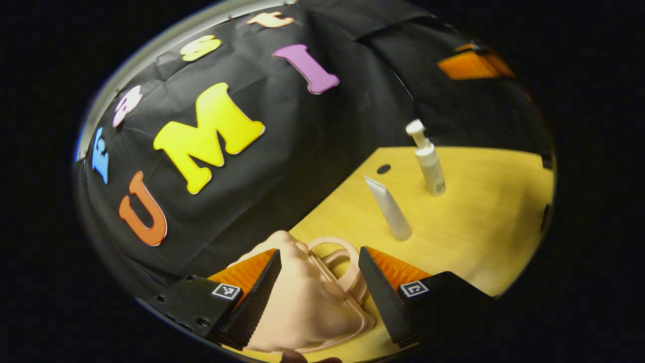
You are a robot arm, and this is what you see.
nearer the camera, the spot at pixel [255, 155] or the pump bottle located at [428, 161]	The pump bottle located at [428, 161]
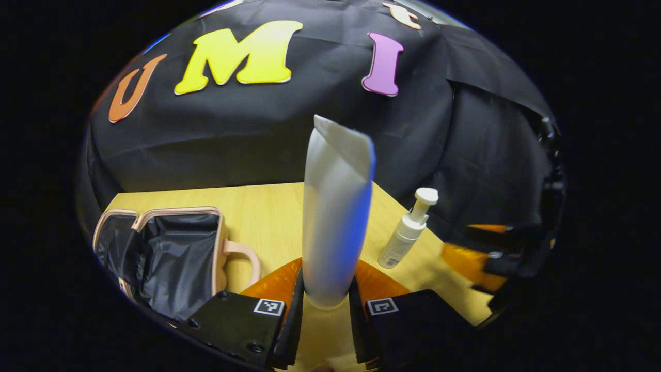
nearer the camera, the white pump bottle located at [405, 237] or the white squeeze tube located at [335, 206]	The white squeeze tube
